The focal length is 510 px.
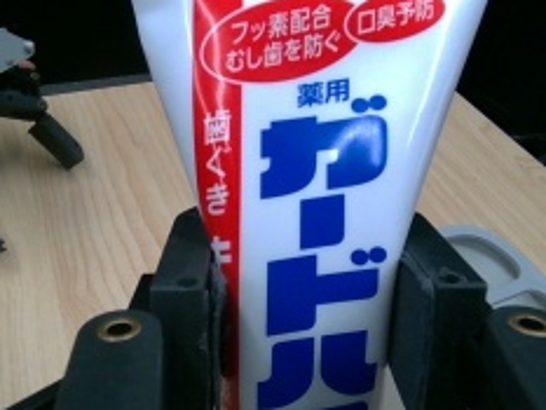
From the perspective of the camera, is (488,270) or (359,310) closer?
(359,310)

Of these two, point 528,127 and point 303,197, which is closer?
point 303,197

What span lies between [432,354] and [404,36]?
46 mm

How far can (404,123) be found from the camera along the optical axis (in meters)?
0.07

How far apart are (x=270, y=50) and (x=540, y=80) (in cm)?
172.3

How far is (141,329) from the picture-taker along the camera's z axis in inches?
2.63

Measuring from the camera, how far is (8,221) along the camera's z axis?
0.34 metres

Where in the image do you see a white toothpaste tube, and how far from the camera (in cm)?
[310,186], 7.6 cm

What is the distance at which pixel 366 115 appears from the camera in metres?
0.07

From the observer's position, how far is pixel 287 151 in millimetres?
74

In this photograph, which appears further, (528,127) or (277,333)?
(528,127)

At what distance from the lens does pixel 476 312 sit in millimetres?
75

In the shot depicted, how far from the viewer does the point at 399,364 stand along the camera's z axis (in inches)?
3.37

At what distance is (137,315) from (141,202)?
0.999ft

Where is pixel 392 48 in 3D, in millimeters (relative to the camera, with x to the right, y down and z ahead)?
(16, -21, 70)

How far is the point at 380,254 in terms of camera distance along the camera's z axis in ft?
0.27

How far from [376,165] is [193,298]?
33mm

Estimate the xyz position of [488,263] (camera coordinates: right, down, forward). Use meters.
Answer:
(0.099, 0.027, 0.238)
